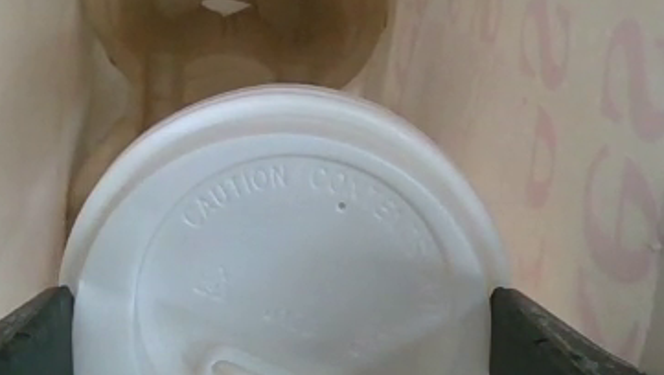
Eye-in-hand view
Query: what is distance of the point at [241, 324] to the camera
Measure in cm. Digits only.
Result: 14.2
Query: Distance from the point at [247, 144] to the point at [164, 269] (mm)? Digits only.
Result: 27
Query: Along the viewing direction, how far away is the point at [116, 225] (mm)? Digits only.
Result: 137
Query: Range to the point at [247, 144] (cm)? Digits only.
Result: 13.5
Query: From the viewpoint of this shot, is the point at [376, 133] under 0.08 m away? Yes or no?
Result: no
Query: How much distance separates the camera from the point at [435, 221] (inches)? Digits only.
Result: 5.4
